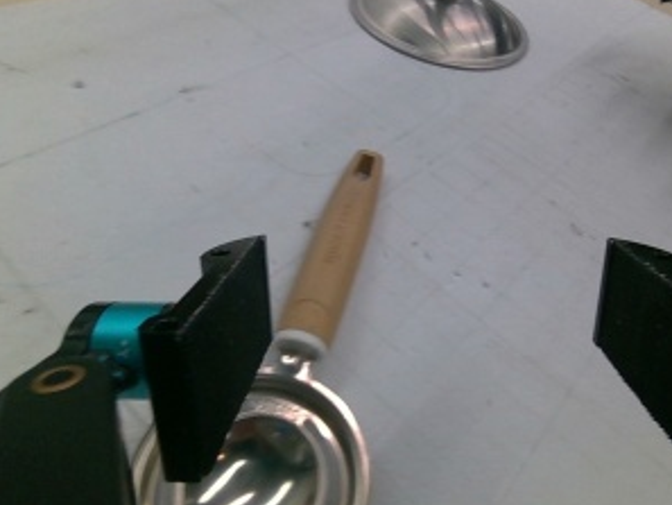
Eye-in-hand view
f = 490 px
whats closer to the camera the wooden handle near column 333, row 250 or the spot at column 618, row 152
The wooden handle near column 333, row 250
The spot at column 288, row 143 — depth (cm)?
~27.0 cm
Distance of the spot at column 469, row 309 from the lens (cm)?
~21.6 cm
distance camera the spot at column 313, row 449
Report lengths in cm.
~16.9 cm
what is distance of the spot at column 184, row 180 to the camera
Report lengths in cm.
~24.4 cm
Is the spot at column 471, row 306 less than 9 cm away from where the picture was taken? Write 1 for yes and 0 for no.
0
